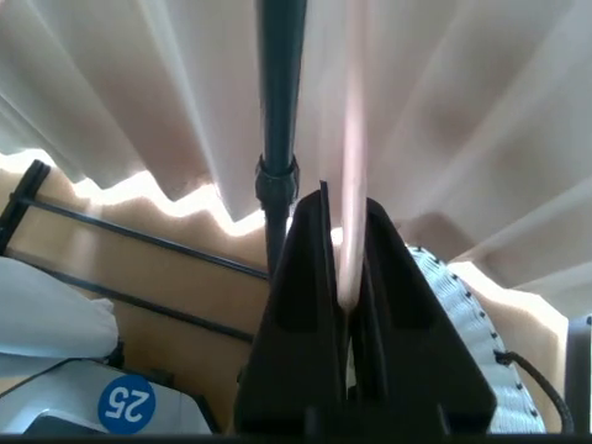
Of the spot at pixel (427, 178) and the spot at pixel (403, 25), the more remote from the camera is the spot at pixel (427, 178).
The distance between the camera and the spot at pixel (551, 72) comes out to 44.4 cm.
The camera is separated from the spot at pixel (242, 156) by 80.1 cm.
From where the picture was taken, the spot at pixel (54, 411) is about 68.9 cm away.
